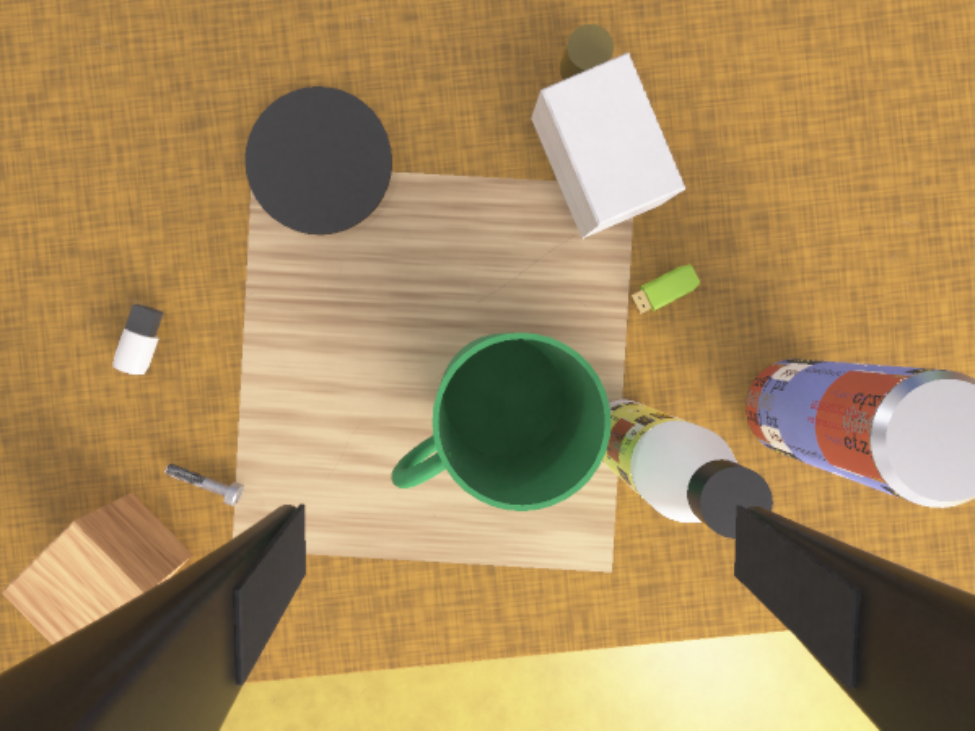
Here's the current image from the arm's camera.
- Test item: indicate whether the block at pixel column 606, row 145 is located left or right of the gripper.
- right
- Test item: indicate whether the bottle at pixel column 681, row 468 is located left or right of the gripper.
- right
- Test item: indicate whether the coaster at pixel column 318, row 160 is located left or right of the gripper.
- left
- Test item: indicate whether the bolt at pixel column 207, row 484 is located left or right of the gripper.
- left
